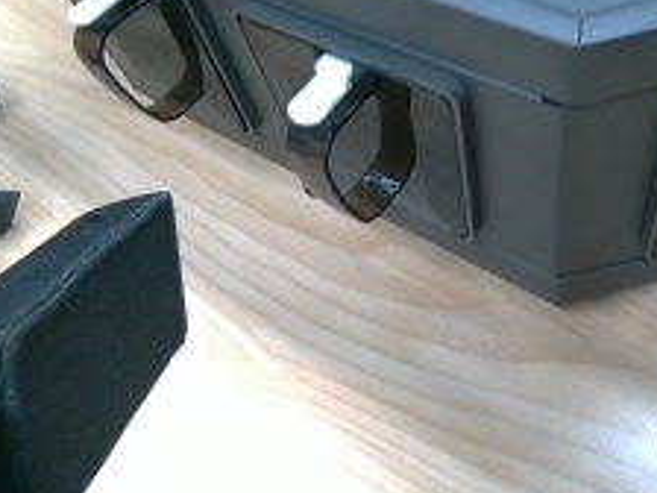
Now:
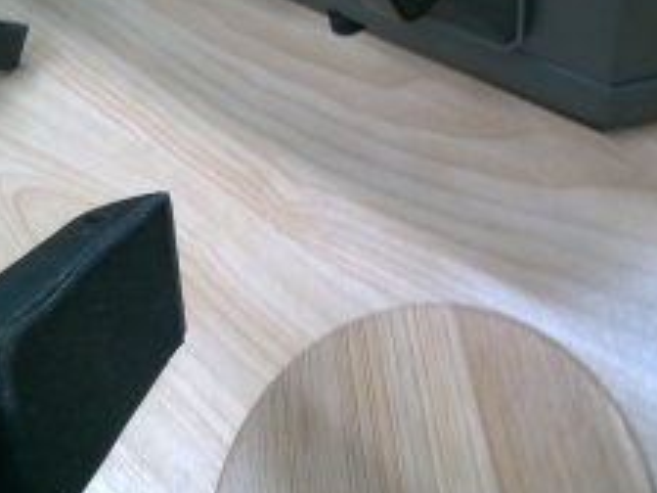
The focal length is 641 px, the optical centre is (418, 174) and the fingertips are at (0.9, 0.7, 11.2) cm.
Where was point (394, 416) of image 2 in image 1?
out of view
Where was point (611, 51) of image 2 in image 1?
[554, 252]
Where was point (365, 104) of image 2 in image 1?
[336, 272]
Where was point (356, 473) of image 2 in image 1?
out of view
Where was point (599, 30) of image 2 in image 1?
[541, 239]
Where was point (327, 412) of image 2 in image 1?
out of view
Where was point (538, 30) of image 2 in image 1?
[488, 230]
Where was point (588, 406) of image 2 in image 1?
out of view
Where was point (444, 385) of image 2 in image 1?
out of view
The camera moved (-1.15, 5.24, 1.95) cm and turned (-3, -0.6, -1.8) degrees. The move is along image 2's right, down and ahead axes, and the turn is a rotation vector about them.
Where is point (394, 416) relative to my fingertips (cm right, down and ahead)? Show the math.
Match in image 1: out of view, so can't triangulate
Estimated depth ≈ 9.9 cm
Right of the camera = (x − centre x) × depth / focal length = (394 − 418) × 9.9 / 641 = -0.4 cm
Down from the camera = (y − centre y) × depth / focal length = (416 − 174) × 9.9 / 641 = 3.7 cm
Offset = (right, down, depth) − fingertips = (-0.4, 3.7, 9.9) − (0.9, 0.7, 11.2) = (-1.3, 3.0, -1.3) cm
Between the fingers? no
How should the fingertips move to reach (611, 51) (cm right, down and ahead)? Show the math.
Match in image 1: (554, 252)
Lens distortion: small
With the camera's turn undone = (554, 252) rotated by (3, 0.6, 1.8) degrees = (558, 223)
Parallax in y = 223 − 51 = 172 px
Pixels from centre = 223 − 174 = 49 px
Depth = (focal length × move down − pixels from centre × move ahead) / parallax = (641 × 5.24 − 49 × 1.95) / 172 = (3358.84 − 95.55) / 172 = 3263.29 / 172 = 19.0 cm
Right of the camera = (x − centre x) × depth / focal length = (611 − 418) × 19.0 / 641 = 5.7 cm
Down from the camera = (y − centre y) × depth / focal length = (51 − 174) × 19.0 / 641 = -3.6 cm
Offset = (right, down, depth) − fingertips = (5.7, -3.6, 19.0) − (0.9, 0.7, 11.2) = (4.8, -4.3, 7.8) cm
Between the fingers? no
